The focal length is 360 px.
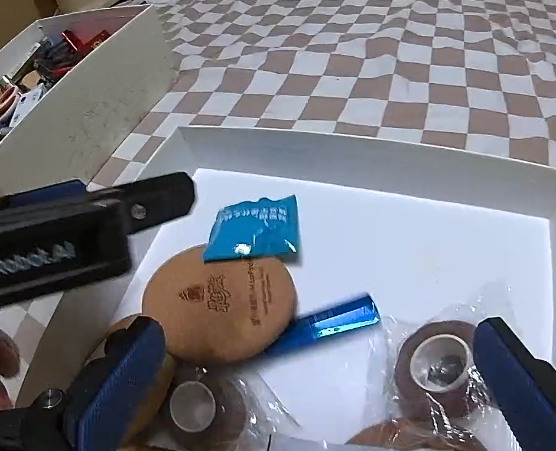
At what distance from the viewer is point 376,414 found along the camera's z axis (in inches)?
6.98

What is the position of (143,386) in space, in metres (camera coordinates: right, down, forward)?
(-0.041, 0.047, 0.095)

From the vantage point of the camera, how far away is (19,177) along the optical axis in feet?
0.90

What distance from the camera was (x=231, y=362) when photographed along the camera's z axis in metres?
0.19

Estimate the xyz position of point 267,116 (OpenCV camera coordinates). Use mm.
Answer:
(-11, -108, 352)

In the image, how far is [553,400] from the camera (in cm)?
5.7

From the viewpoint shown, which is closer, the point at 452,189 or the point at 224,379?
the point at 224,379

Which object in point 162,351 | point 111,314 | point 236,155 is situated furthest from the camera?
point 236,155

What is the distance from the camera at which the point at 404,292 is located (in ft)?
0.72

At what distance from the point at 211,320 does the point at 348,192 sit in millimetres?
142

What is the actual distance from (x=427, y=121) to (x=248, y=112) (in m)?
0.18

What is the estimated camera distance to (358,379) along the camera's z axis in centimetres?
19.3

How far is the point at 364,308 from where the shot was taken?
0.675 ft

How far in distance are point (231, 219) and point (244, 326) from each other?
9.0 centimetres

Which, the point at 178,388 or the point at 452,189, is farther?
the point at 452,189

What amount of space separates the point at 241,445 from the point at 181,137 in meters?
0.24

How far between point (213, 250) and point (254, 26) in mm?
401

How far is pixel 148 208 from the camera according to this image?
0.12m

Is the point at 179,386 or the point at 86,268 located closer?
the point at 86,268

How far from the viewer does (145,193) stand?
12.2 centimetres

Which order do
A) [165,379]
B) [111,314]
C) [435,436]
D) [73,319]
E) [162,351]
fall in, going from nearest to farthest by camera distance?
[162,351], [435,436], [165,379], [73,319], [111,314]

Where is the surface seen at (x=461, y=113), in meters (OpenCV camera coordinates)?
(0.168, -0.105, 0.295)

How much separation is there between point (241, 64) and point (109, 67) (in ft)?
0.53
